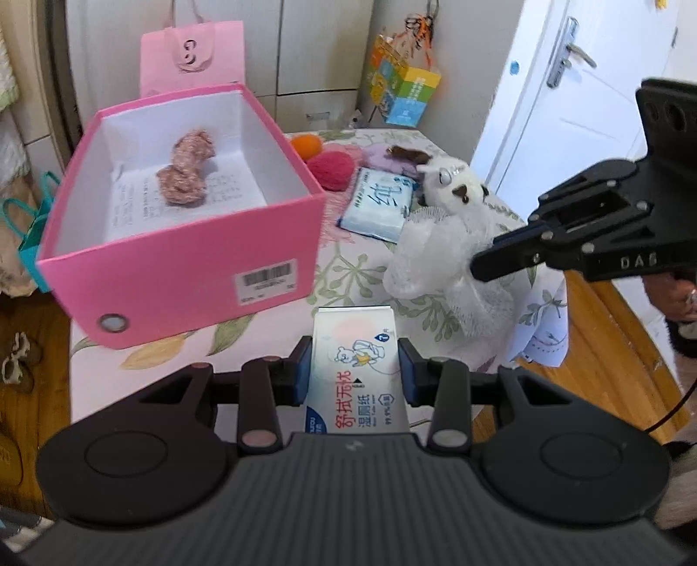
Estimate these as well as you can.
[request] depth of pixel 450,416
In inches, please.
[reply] 2.8 in
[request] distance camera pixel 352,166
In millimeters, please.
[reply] 402 mm
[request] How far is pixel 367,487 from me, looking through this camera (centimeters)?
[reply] 4.8 cm
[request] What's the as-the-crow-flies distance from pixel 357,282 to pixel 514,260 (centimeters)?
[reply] 16.3 cm
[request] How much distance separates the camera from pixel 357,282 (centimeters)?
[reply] 30.8 cm
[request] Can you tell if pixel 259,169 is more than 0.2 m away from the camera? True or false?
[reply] True
